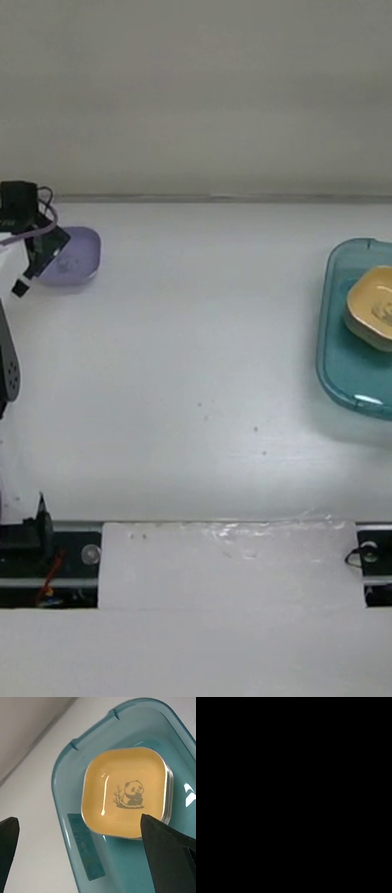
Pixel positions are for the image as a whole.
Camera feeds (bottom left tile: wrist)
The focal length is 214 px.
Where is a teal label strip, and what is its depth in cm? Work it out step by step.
Pixel: (87, 846)
Edge pixels: (75, 813), (97, 878)
Size in pixels = √((97 − 75)² + (878 − 813)²) = 69 px
Physical size ≈ 12.0 cm
Depth = focal length × physical size / size in pixels = 214 × 12.0 / 69 = 37.2 cm
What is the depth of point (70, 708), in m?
0.551
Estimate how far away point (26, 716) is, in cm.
55.3
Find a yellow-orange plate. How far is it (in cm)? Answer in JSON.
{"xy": [126, 792], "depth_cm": 35.0}
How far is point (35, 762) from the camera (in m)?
0.588
